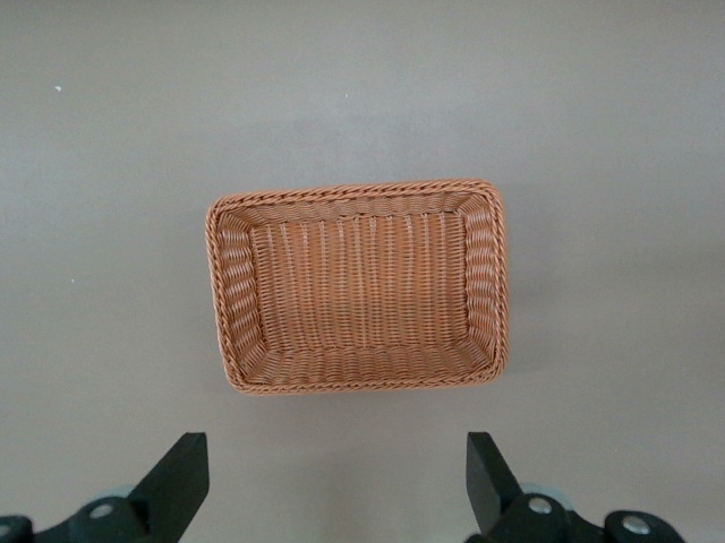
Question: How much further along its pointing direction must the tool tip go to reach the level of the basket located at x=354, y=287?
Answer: About 410 mm.

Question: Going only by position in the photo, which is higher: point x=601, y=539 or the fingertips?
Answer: The fingertips.

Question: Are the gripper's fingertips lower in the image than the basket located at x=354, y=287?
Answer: Yes.

